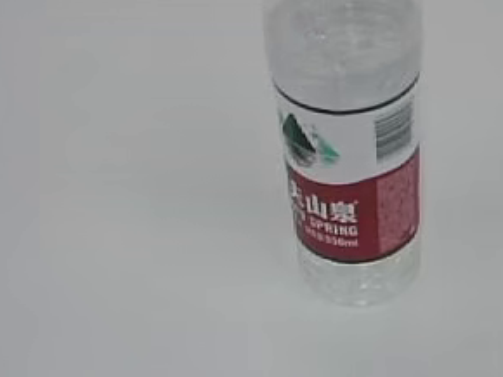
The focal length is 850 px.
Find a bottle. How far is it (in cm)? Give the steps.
Position in the image: (346, 117)
Edges: (278, 115), (417, 115)
Apparent span = 417 - 278 = 139 px
Real span ≈ 5.8 cm
Distance = focal length · real span / apparent span = 850 · 5.8 / 139 = 35.5 cm
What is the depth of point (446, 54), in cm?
55.4
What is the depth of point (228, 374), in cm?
40.2
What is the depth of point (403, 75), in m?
0.334
